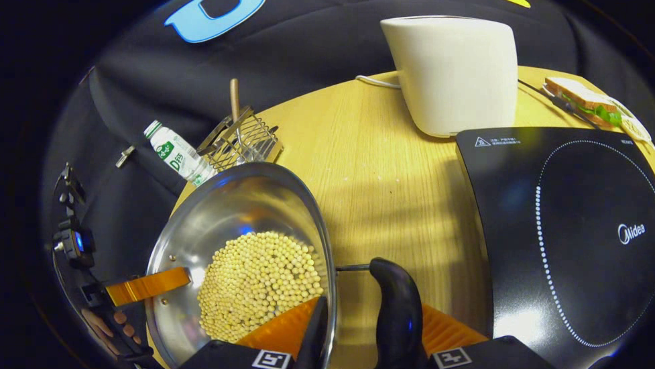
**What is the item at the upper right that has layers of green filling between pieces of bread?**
A sandwich

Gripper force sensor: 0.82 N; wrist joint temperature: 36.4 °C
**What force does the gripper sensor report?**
0.82 N

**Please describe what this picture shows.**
A wide-angle view shows a wooden table holding a metal pan of small, round, yellowish beans or beads, a black cooktop, a white appliance, a wire rack and a sandwich, with black gripper parts at the bottom edge.

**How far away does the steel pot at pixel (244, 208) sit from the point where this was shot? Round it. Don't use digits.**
twenty-four centimetres

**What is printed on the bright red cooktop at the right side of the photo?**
The cooktop is black rather than red, and it bears the word "Midea".

